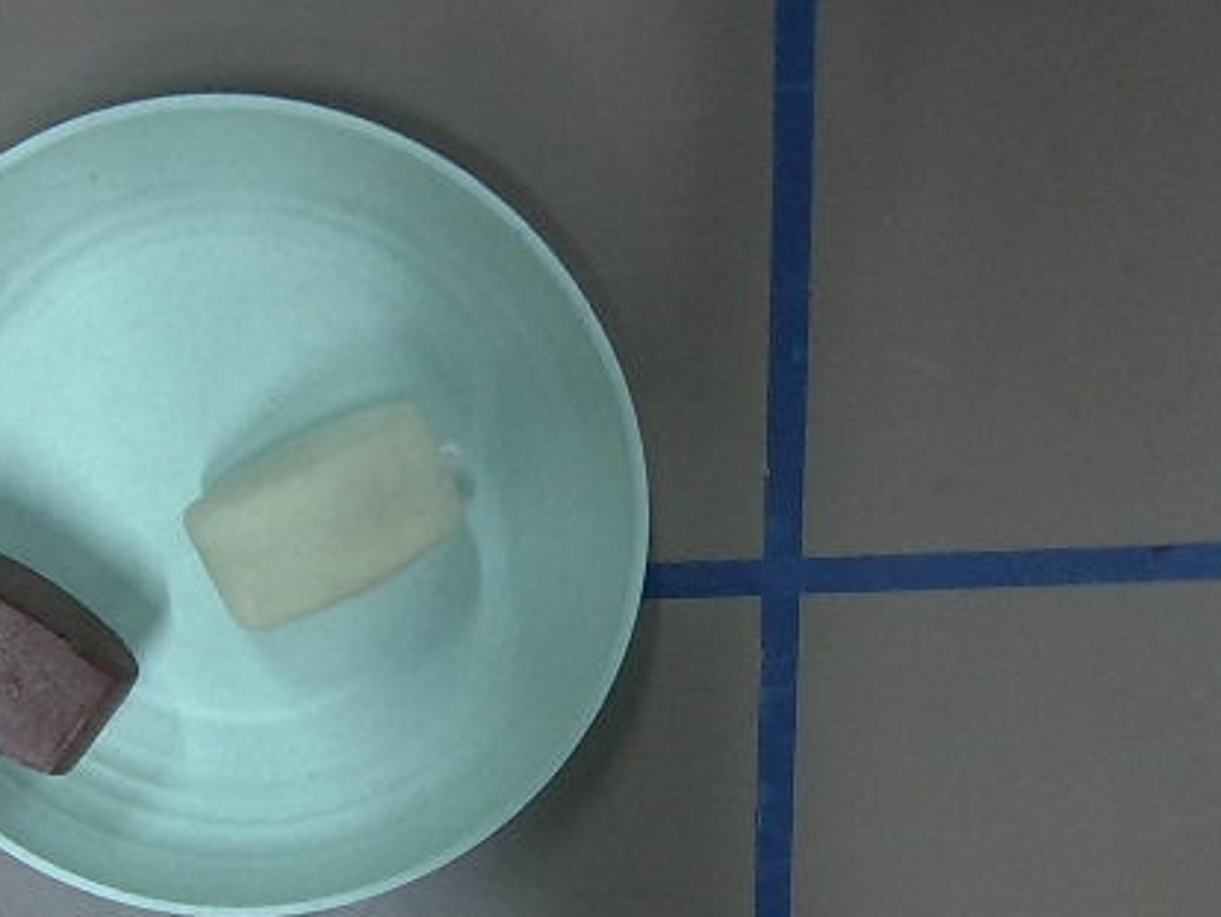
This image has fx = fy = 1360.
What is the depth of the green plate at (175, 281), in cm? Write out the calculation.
Actual size ≈ 19.9 cm
Edges: (227, 95), (227, 915)
Size in pixels = 915 - 95 = 820 px
Depth = focal length × actual size / size in pixels = 1360 × 19.9 / 820 = 33.0 cm
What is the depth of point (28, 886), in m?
0.372
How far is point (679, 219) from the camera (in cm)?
33.7
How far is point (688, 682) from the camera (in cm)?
36.2
